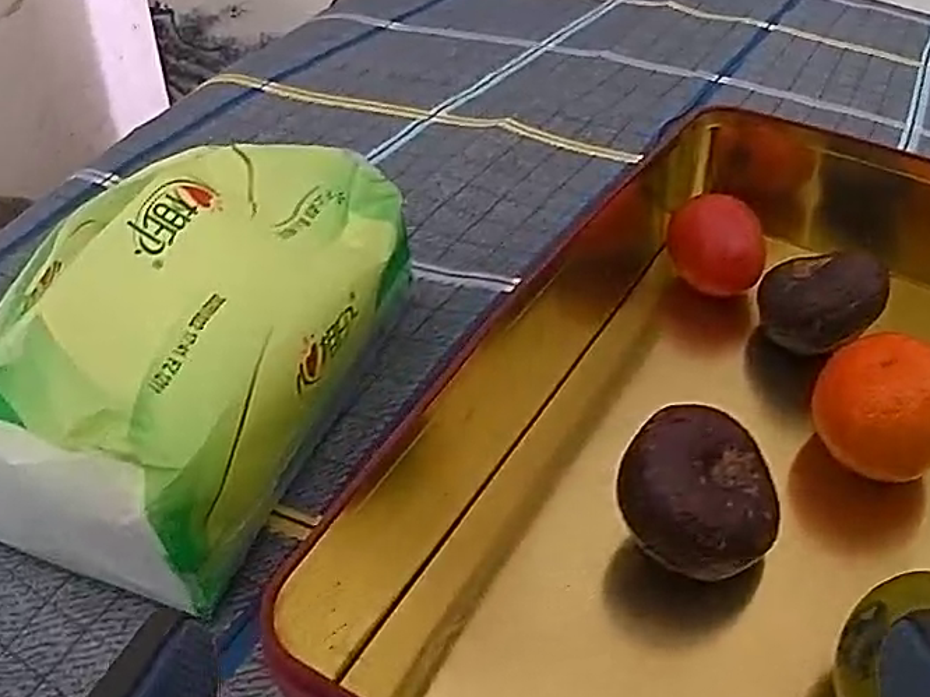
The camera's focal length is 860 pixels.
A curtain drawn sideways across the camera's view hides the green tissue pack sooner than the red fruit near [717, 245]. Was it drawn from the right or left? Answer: left
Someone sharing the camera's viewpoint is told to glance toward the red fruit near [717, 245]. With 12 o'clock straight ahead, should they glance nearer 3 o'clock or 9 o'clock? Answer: 3 o'clock
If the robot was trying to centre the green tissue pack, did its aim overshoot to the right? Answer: yes
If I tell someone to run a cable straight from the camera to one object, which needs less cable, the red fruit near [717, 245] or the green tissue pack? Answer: the green tissue pack
